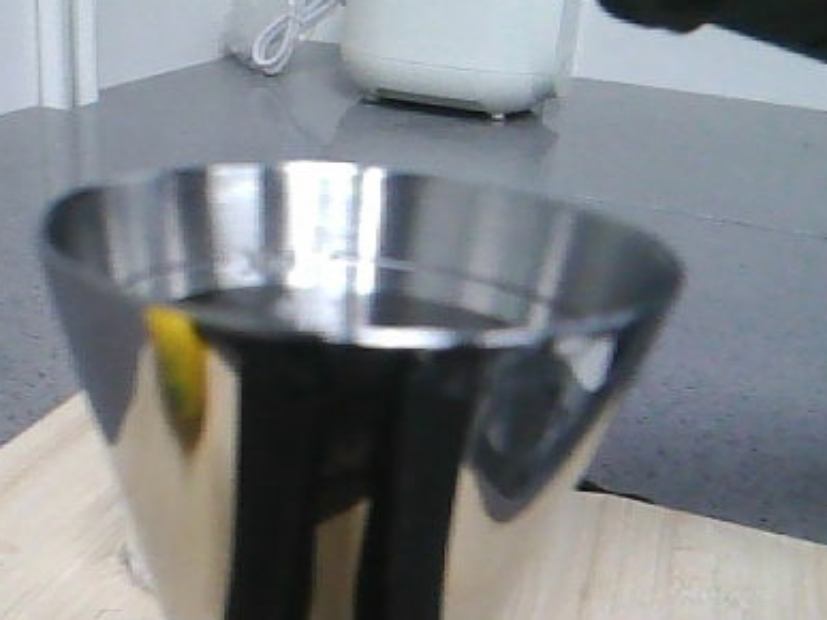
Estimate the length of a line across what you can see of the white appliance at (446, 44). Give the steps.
Actual span: about 21.1 cm
Opposite edges: (340, 44), (573, 44)
Apparent span = 573 - 340 = 233 px
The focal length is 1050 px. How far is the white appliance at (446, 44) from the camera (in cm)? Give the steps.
Depth = focal length * actual span / apparent span = 1050 * 21.1 / 233 = 95.1 cm
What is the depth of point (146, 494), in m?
0.07
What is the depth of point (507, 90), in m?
0.93
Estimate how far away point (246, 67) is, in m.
1.10
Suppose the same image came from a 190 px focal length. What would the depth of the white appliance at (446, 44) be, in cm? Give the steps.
Depth = focal length * actual span / apparent span = 190 * 21.1 / 233 = 17.2 cm
